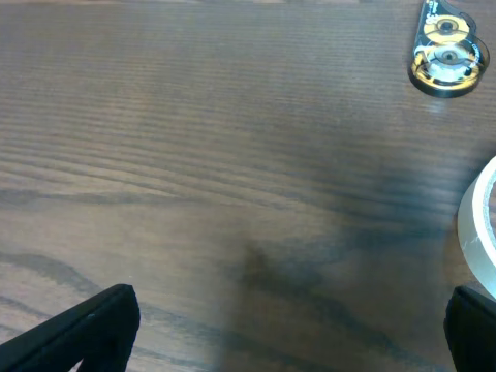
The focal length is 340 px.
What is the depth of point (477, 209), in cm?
15.4
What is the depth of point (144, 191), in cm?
21.4
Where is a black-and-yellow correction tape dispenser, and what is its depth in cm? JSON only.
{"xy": [450, 53], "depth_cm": 21.4}
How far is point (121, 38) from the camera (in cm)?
28.3
